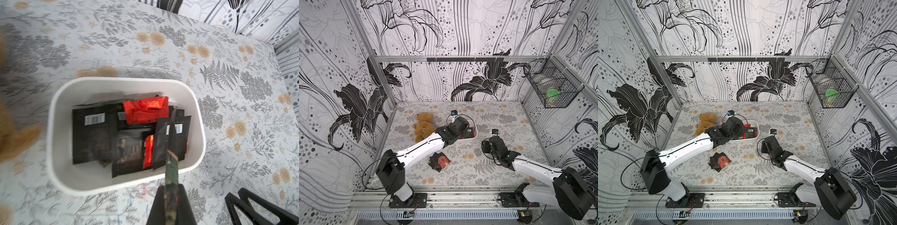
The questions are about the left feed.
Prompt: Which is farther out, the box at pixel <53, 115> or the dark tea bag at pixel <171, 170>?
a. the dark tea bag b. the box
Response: b

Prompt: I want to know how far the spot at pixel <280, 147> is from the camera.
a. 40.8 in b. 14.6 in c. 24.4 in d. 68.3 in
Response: b

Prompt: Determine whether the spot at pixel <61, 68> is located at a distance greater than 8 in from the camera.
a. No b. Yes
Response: b

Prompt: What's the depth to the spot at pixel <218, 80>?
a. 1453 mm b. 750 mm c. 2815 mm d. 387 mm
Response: d

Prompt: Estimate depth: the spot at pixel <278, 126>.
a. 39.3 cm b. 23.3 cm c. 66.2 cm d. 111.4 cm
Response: a

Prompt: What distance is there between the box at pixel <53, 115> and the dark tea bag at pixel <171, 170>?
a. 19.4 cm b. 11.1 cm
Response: a

